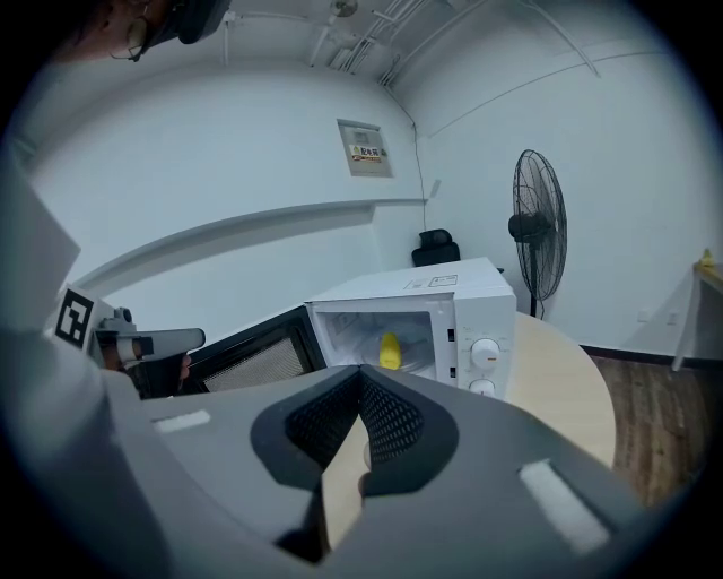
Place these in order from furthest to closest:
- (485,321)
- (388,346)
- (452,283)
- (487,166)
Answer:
(487,166) → (388,346) → (452,283) → (485,321)

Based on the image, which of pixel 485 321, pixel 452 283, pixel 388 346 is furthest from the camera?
pixel 388 346

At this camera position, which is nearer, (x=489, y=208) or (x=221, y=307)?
(x=221, y=307)

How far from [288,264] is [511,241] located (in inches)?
67.03

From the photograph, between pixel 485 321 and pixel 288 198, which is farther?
pixel 288 198

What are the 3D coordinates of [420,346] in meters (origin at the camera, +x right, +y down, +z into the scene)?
(0.163, 0.173, 0.445)

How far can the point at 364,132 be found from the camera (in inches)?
48.19

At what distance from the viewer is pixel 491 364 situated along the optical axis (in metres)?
0.184

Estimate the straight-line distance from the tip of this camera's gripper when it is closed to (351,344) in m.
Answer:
0.462

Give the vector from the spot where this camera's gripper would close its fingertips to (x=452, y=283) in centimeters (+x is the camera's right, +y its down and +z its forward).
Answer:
(15.7, -5.5, 15.8)

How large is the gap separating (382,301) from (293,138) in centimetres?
130.6

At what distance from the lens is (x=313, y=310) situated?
0.421 m

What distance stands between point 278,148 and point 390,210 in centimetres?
97.3

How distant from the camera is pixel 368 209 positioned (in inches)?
54.85

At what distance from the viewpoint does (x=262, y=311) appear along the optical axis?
3.397 ft

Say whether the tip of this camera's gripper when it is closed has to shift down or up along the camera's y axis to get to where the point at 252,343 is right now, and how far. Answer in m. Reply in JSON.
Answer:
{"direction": "down", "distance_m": 0.073}

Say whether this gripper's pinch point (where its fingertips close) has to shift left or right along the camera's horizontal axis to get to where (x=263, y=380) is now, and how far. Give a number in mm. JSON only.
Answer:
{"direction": "left", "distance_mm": 221}

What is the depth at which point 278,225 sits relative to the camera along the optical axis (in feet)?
3.490

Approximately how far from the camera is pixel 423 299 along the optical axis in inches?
10.32

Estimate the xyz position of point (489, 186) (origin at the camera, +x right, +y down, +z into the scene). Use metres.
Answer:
(1.036, -0.800, 1.085)

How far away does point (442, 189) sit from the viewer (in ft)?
4.689

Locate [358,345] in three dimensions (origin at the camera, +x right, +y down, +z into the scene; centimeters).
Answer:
(-1.2, 20.3, 54.7)

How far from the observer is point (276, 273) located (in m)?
1.074

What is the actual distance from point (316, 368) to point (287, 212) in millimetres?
1001

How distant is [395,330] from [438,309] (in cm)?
35.1

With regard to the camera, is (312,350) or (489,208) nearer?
(312,350)

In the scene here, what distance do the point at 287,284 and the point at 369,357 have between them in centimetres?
86.3
